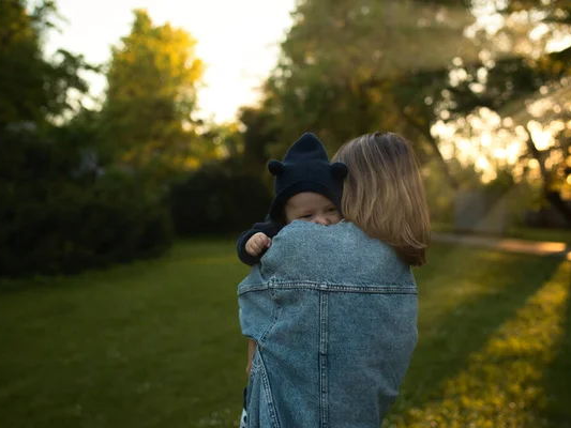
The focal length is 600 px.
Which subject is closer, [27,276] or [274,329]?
[274,329]

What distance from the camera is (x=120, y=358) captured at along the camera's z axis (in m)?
6.84

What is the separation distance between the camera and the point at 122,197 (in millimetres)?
15542

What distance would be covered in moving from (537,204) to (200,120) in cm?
2009

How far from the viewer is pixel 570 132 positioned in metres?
16.8

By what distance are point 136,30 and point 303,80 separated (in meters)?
18.6

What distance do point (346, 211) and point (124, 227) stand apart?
1407cm

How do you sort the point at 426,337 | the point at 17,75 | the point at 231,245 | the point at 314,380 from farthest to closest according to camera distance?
the point at 231,245
the point at 17,75
the point at 426,337
the point at 314,380

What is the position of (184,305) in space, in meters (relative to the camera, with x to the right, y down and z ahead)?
(-1.71, 1.56, 10.19)

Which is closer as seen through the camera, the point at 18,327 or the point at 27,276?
the point at 18,327

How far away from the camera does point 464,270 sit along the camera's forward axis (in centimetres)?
1542

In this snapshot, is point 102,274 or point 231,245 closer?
point 102,274

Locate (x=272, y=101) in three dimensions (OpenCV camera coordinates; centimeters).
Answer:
(-60, -527, 2793)

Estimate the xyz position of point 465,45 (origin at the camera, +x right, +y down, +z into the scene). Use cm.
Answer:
(633, -594, 2102)

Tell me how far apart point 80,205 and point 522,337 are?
9.78 m

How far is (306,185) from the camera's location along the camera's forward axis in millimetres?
2007

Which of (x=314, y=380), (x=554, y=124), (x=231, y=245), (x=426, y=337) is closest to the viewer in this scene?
(x=314, y=380)

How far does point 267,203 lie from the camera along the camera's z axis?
90.2 feet

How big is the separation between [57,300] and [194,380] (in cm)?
553

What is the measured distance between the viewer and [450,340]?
25.2ft

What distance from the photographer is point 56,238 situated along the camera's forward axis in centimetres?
1308

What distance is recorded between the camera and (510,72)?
64.3 ft

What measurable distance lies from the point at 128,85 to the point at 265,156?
30.0ft
